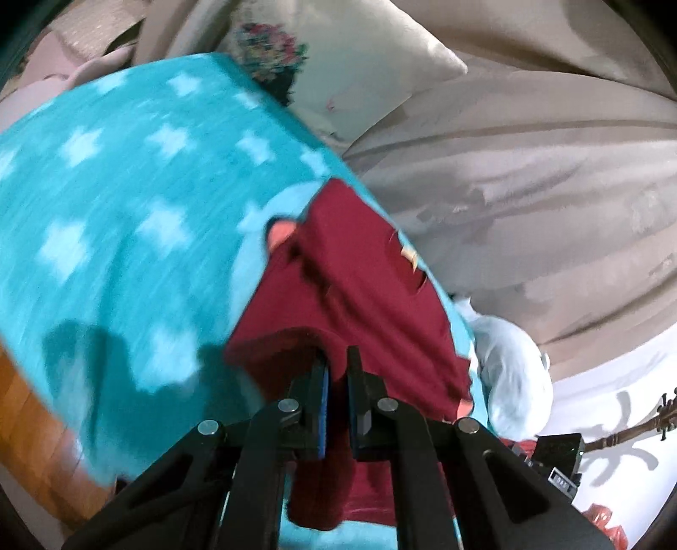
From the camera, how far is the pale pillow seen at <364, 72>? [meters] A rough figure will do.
Close to 0.25 m.
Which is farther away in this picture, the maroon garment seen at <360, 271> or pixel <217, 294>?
The maroon garment seen at <360, 271> is the farther one.
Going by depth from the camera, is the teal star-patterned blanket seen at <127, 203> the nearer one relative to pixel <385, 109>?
Yep
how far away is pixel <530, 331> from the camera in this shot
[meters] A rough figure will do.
0.57 m from the camera.
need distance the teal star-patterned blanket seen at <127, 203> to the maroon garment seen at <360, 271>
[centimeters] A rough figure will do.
Estimated: 27 cm.
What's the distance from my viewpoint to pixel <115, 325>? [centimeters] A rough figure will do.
I'd estimate 14 cm.
